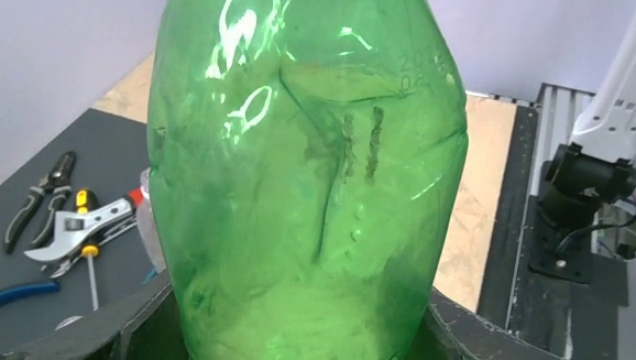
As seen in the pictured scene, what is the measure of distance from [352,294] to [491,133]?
73.0cm

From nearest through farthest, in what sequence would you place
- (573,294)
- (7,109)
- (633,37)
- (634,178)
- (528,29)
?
(633,37), (634,178), (573,294), (7,109), (528,29)

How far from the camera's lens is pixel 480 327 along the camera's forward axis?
9.0cm

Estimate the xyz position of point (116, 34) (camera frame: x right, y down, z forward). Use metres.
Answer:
(-0.364, -0.261, 0.858)

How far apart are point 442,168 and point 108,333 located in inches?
2.66

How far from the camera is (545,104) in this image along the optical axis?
2.614 feet

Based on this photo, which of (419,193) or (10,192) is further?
(10,192)

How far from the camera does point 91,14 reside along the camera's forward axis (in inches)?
31.19

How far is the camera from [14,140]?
71.7 cm

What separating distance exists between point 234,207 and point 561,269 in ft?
1.927

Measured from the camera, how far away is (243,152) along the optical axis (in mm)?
78

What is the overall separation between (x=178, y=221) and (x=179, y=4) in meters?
0.038

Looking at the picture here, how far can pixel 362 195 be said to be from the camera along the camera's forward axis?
82mm

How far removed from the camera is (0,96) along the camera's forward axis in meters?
0.677

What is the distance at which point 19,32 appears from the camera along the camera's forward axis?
67.8cm

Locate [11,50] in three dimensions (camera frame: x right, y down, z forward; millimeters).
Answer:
(-437, -185, 676)

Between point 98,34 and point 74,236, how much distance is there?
42.4 cm

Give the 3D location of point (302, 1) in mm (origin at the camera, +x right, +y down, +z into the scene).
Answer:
(-3, -28, 75)

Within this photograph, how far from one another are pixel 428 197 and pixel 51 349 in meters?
0.069

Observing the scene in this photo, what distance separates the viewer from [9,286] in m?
0.532

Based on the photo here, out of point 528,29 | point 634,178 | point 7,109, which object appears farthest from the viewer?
point 528,29

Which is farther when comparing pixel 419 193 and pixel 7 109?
pixel 7 109

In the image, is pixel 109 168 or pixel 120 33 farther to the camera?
pixel 120 33
